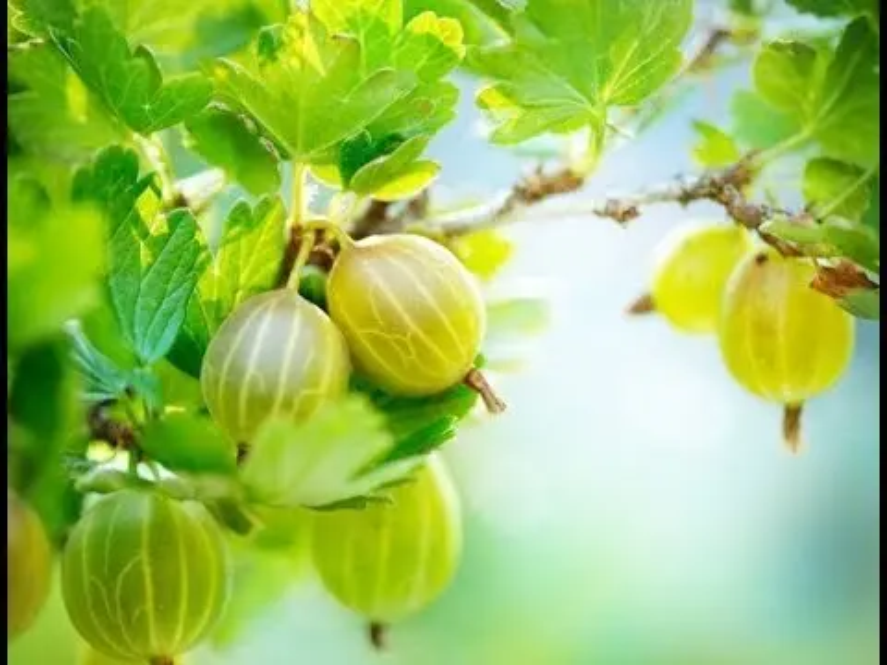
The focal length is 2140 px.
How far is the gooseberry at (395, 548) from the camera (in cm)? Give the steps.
Edges: (320, 576), (461, 502)
True span: about 2.0 cm
Span in pixels = sqrt((461 - 320)^2 + (576 - 502)^2) = 159 px
Depth = focal length * true span / span in pixels = 2140 * 2.0 / 159 = 26.9 cm
